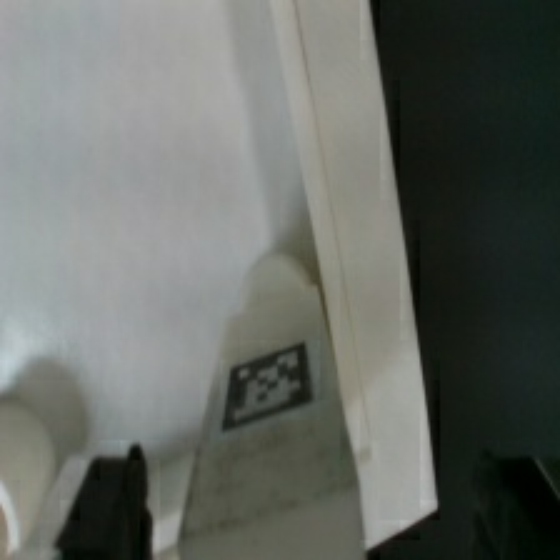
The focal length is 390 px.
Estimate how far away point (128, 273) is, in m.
0.154
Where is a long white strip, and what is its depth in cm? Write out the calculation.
Pixel: (328, 48)
Endpoints: (323, 273), (402, 259)
Size in the image = sqrt((402 - 323)^2 + (273 - 259)^2) = 80 px
Physical size ≈ 2.6 cm
Distance = focal length * physical size / size in the image = 390 * 2.6 / 80 = 12.7 cm
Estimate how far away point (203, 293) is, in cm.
15.6
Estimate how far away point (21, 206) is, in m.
0.149
